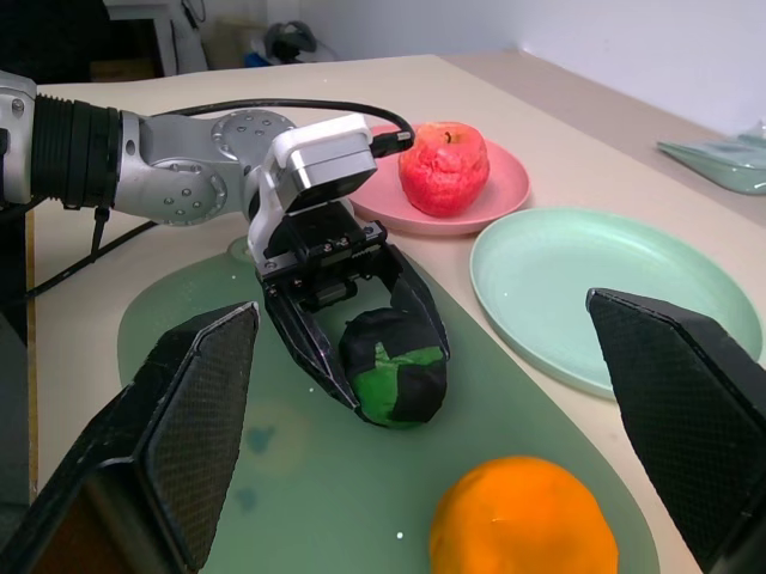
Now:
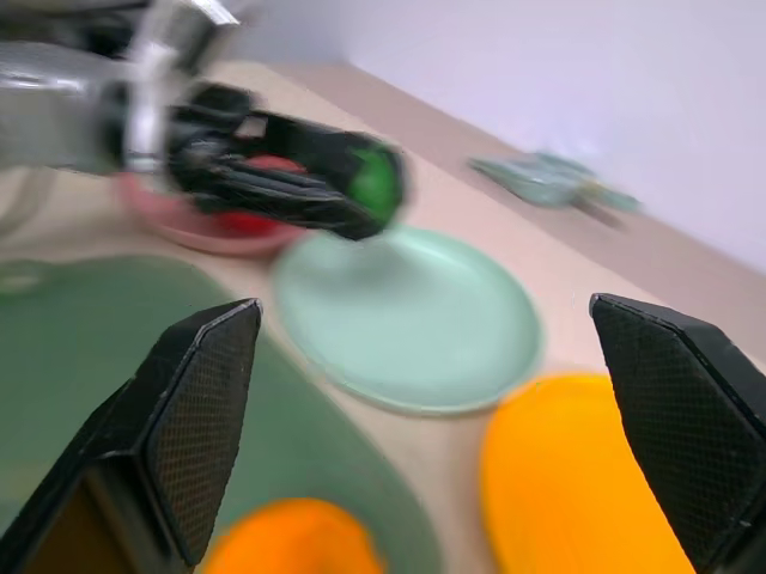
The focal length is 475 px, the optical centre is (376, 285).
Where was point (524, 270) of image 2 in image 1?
[729, 264]
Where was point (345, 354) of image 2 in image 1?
[538, 334]
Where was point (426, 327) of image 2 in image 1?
hidden
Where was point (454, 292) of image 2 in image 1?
[648, 282]
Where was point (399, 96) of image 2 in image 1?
[575, 80]
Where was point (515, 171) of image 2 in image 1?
[716, 156]
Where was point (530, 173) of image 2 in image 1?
[736, 158]
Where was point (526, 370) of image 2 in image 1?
hidden
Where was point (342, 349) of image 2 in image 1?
[535, 330]
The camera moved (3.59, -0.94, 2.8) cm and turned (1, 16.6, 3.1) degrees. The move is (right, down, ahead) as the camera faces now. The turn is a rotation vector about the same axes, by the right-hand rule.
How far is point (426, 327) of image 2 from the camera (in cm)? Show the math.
Match in image 1: hidden, so can't triangulate
Depth by eye ≈ 34.6 cm
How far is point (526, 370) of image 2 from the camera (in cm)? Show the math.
Match in image 1: hidden, so can't triangulate
Depth by eye ≈ 31.1 cm
